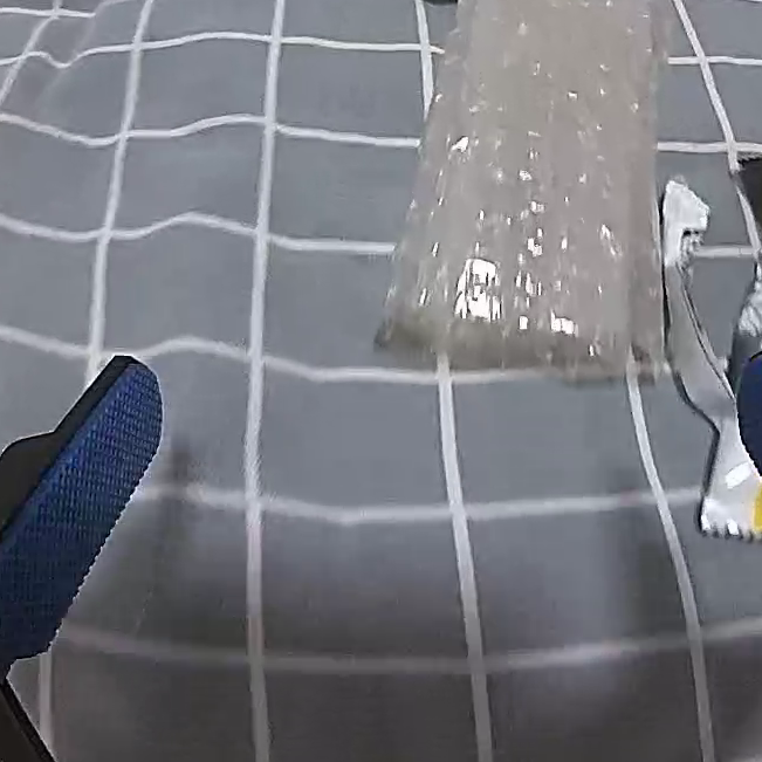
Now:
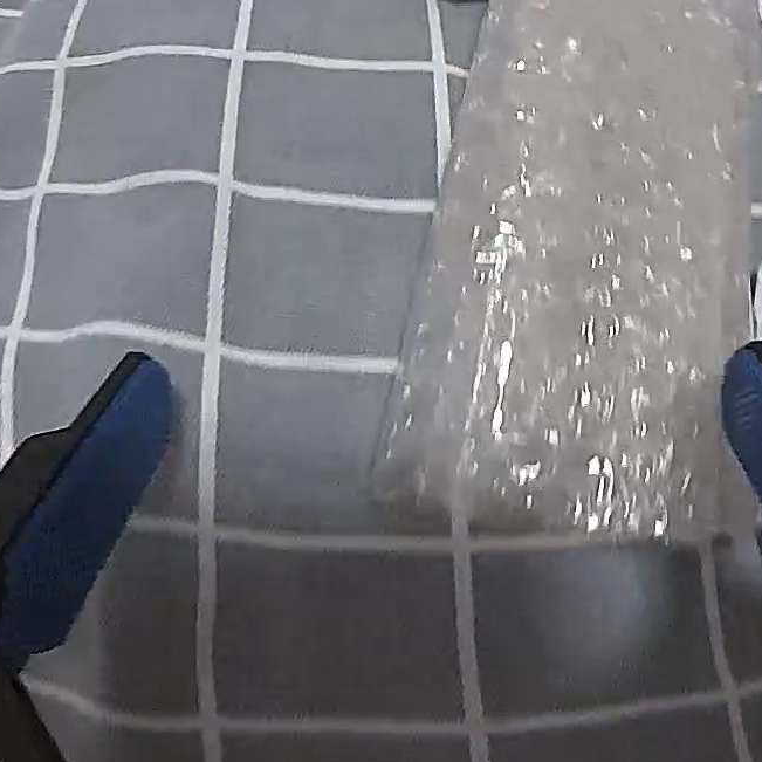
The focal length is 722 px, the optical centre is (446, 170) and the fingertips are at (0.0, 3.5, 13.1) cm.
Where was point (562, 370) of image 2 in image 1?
[511, 270]
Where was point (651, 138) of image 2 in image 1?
[581, 99]
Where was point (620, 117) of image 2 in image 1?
[557, 83]
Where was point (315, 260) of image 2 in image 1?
[335, 180]
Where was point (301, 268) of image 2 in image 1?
[325, 185]
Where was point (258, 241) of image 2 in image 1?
[293, 167]
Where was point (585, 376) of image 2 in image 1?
[529, 273]
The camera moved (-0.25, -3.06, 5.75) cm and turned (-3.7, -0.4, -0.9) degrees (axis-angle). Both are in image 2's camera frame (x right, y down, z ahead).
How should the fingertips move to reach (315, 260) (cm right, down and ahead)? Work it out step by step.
Same point in image 1: (335, 180)
Lens distortion: small
Without the rotation = (335, 180) rotated by (3.7, 0.4, 0.9) degrees = (340, 132)
Parallax in y = 132 - 260 = -128 px
Pixels from centre = 132 - 170 = -38 px
Depth = (focal length · move down - pixels from centre · move ahead) / parallax = (722 · (-3.06) - (-38) · 5.75) / (-128) = (-2209.32 - (-218.5)) / (-128) = -1990.82 / (-128) = 15.6 cm
Right of the camera = (x - centre x) · depth / focal length = (315 - 446) · 15.6 / 722 = -2.8 cm
Down from the camera = (y - centre y) · depth / focal length = (260 - 170) · 15.6 / 722 = 1.9 cm
From the fingertips = (right, down, depth) - fingertips = (-2.8, 1.9, 15.6) - (0.0, 3.5, 13.1) = (-2.8, -1.6, 2.5) cm
Between the fingers? no
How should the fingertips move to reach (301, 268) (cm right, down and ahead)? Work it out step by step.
Same point in image 1: (325, 185)
Lens distortion: small
Without the rotation = (325, 185) rotated by (3.7, 0.4, 0.9) degrees = (330, 137)
Parallax in y = 137 - 268 = -131 px
Pixels from centre = 137 - 170 = -33 px
Depth = (focal length · move down - pixels from centre · move ahead) / parallax = (722 · (-3.06) - (-33) · 5.75) / (-131) = (-2209.32 - (-189.75)) / (-131) = -2019.57 / (-131) = 15.4 cm
Right of the camera = (x - centre x) · depth / focal length = (301 - 446) · 15.4 / 722 = -3.1 cm
Down from the camera = (y - centre y) · depth / focal length = (268 - 170) · 15.4 / 722 = 2.1 cm
From the fingertips = (right, down, depth) - fingertips = (-3.1, 2.1, 15.4) - (0.0, 3.5, 13.1) = (-3.1, -1.4, 2.3) cm
Between the fingers? no
